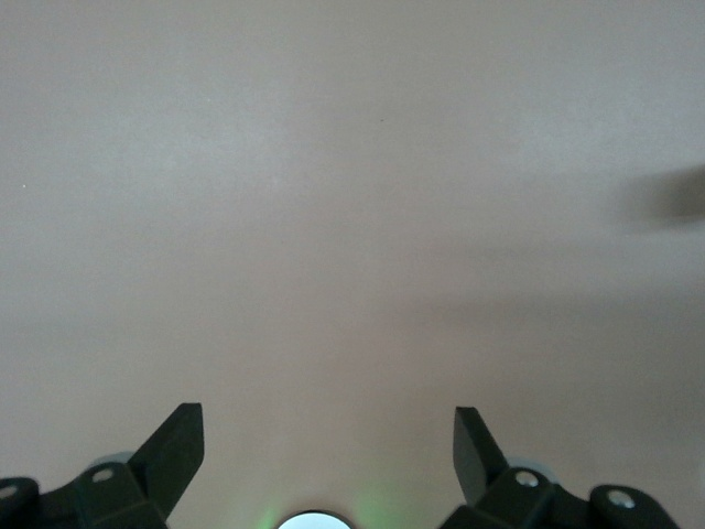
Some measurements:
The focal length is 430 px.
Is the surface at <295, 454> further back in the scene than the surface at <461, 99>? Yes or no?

Yes.

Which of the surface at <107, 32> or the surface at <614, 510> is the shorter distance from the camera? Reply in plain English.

In the depth comparison of the surface at <107, 32> and the surface at <614, 510>, the closer one is the surface at <614, 510>.

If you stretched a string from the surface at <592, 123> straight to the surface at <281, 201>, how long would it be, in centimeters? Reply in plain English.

The direct distance between the surface at <592, 123> and the surface at <281, 201> works out to 44.1cm.

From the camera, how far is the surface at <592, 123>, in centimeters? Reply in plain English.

Judging by eye, the surface at <592, 123> is 58.1cm from the camera.

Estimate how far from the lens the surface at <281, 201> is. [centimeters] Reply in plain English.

Relative to the camera, the surface at <281, 201> sits at a depth of 59.9cm.

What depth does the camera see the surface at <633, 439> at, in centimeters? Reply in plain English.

The range from the camera to the surface at <633, 439> is 67.1cm.

